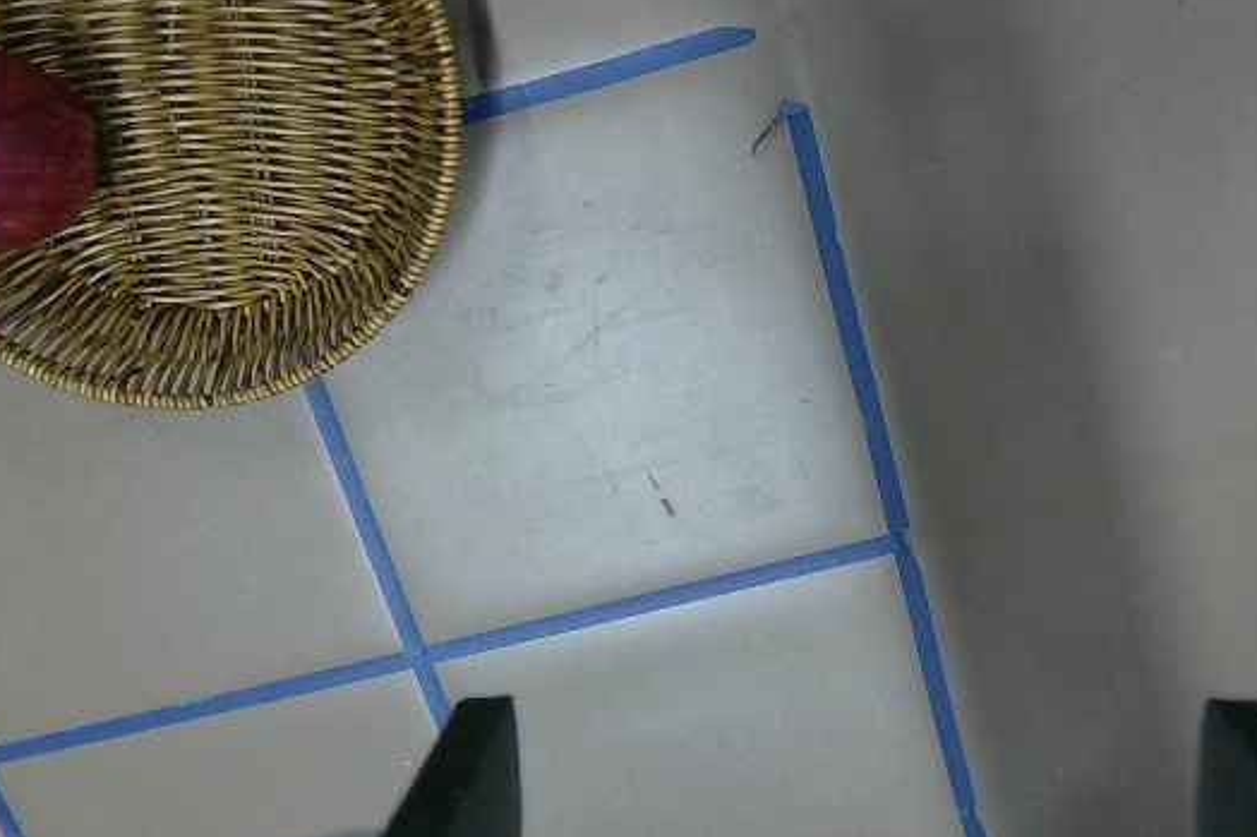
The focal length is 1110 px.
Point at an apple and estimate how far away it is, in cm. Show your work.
Pixel: (29, 125)
Endpoints: (33, 68), (33, 245)
Span in the image = 245 - 68 = 177 px
True span ≈ 6.7 cm
Depth = focal length · true span / span in the image = 1110 · 6.7 / 177 = 42.0 cm
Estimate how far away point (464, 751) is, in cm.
13.1
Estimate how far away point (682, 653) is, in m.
0.526
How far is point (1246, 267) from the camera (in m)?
0.477
